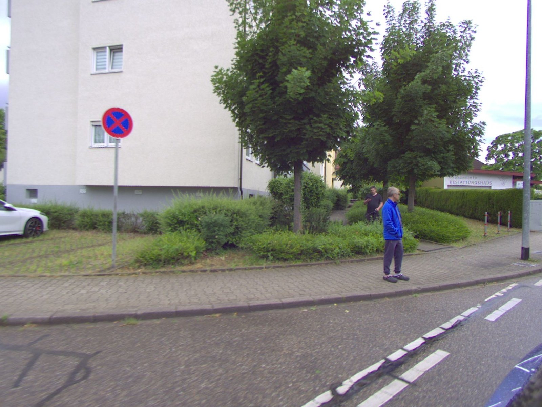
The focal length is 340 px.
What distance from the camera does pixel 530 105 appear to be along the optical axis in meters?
8.90

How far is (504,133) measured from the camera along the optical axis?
153 ft

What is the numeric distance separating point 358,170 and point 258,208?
1101 centimetres

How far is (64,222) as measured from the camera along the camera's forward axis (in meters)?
12.8

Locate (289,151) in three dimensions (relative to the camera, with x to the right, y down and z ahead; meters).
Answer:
(0.45, -1.22, 8.22)

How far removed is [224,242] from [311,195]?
476 cm

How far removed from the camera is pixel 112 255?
7.87 m

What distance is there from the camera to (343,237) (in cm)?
855

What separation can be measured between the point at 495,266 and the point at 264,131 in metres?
6.04

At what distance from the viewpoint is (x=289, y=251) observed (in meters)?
7.36

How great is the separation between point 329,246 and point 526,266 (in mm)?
4425

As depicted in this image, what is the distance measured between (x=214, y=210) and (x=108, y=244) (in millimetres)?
3698

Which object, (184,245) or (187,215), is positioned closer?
(184,245)

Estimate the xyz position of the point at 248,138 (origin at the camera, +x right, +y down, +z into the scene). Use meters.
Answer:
(-0.63, -1.74, 9.40)

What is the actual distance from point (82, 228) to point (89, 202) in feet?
3.26

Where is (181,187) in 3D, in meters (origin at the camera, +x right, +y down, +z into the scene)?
(-3.39, -0.58, 12.62)

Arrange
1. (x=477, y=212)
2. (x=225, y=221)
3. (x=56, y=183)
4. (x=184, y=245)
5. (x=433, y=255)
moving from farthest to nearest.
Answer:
(x=477, y=212), (x=56, y=183), (x=433, y=255), (x=225, y=221), (x=184, y=245)

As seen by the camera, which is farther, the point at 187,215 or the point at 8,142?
the point at 8,142

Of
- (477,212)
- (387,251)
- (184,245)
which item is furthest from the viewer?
(477,212)

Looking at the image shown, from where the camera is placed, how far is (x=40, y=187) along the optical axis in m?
14.1

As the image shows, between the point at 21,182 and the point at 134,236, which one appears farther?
the point at 21,182

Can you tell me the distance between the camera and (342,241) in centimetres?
819

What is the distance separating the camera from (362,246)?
8.18m
